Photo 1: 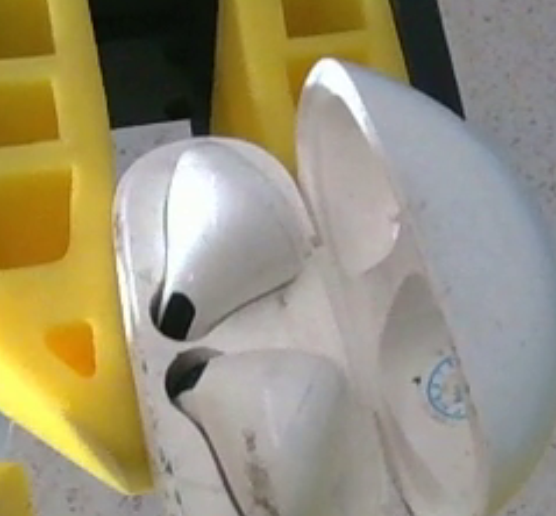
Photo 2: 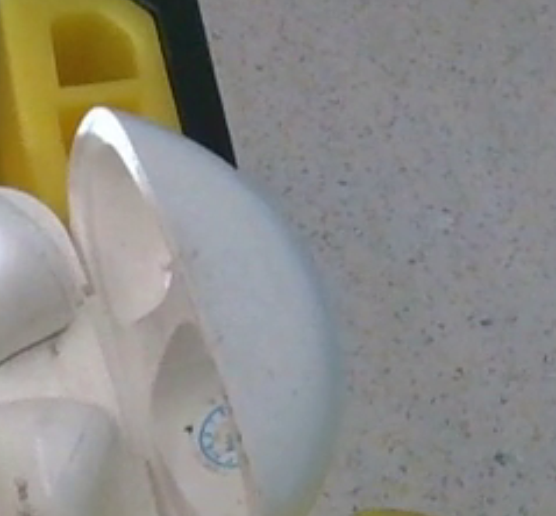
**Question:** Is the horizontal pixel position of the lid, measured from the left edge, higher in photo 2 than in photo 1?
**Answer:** No

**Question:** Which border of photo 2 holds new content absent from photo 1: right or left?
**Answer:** Right

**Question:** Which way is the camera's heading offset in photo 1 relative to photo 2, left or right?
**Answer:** Left

